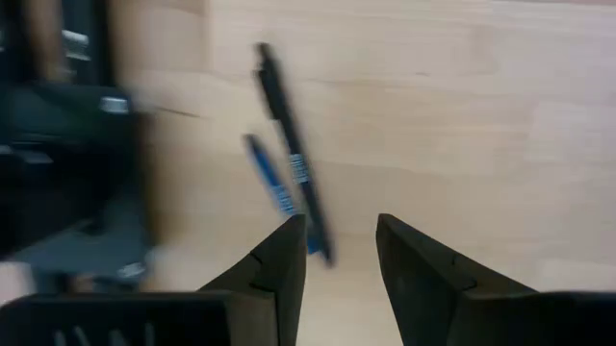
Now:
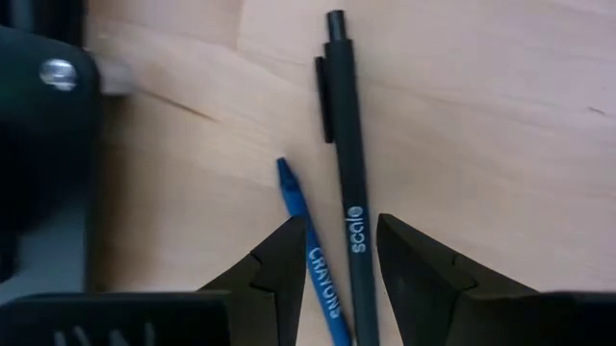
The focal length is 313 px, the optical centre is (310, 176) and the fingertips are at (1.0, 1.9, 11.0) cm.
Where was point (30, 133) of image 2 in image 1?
[100, 142]
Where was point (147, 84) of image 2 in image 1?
[161, 103]
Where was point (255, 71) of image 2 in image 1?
[225, 84]
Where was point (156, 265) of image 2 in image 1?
[187, 218]
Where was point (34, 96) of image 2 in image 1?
[101, 121]
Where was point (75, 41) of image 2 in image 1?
[114, 84]
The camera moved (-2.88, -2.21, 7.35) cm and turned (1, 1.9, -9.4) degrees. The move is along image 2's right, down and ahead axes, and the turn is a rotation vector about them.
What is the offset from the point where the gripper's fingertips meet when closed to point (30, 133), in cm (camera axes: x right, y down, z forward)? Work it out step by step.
Match in image 1: (100, 142)
Lens distortion: small
Without the rotation = (100, 142) rotated by (-1, -1.9, 9.4) degrees = (93, 111)
Parallax in x = 93 - 30 = 63 px
Pixels from centre = 93 - 310 = -217 px
Depth = (focal length × move right - pixels from centre × move ahead) / parallax = (313 × (-2.88) - (-217) × 7.35) / 63 = (-901.44 - (-1594.95)) / 63 = 693.51 / 63 = 11.0 cm
Right of the camera ≈ -10.0 cm
Down from the camera ≈ -1.5 cm
From the fingertips = (right, down, depth) - fingertips = (-10.0, -1.5, 11.0) - (1.0, 1.9, 11.0) = (-11.0, -3.4, 0.0) cm
Between the fingers? no
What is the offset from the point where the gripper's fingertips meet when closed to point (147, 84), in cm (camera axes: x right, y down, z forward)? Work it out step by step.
Match in image 1: (161, 103)
Lens distortion: small, but the parallax is too slight for a reliable depth
Estimated depth ≈ 12.2 cm
Right of the camera = (x - centre x) × depth / focal length = (147 - 310) × 12.2 / 313 = -6.4 cm
Down from the camera = (y - centre y) × depth / focal length = (84 - 176) × 12.2 / 313 = -3.6 cm
From the fingertips = (right, down, depth) - fingertips = (-6.4, -3.6, 12.2) - (1.0, 1.9, 11.0) = (-7.4, -5.5, 1.2) cm
Between the fingers? no
